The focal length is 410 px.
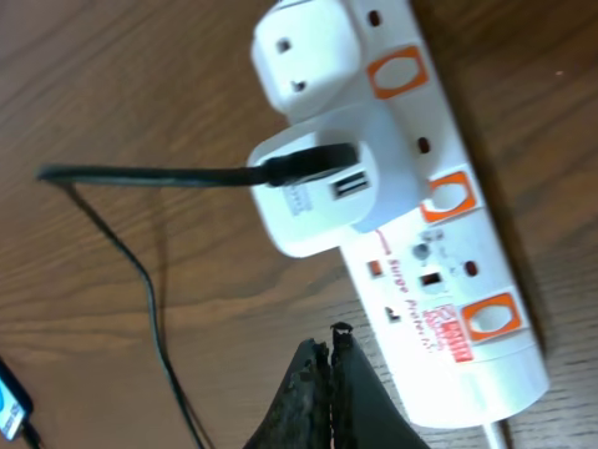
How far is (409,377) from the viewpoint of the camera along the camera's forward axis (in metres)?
0.18

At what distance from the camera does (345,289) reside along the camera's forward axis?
0.22 meters

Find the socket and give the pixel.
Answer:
[419,212]

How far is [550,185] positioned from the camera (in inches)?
6.43

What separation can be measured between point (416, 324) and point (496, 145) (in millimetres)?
85

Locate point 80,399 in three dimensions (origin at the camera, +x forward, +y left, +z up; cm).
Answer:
(37.0, 19.6, -15.7)

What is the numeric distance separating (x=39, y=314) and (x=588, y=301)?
0.41 metres

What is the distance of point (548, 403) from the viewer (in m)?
0.18

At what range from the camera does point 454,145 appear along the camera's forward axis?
0.16m

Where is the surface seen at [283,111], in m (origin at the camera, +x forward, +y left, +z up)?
(0.180, 0.007, 0.050)

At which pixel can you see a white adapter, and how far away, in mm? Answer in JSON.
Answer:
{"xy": [320, 187], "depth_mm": 148}

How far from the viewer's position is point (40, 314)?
0.37 metres

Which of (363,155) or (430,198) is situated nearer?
(363,155)

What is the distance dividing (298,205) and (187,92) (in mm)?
127

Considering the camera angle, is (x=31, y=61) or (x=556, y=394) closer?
(x=556, y=394)

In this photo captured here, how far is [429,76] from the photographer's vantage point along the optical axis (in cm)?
15.8

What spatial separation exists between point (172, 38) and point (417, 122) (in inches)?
6.18

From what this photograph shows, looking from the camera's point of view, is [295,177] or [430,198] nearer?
[295,177]

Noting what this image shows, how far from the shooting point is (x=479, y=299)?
0.17 m
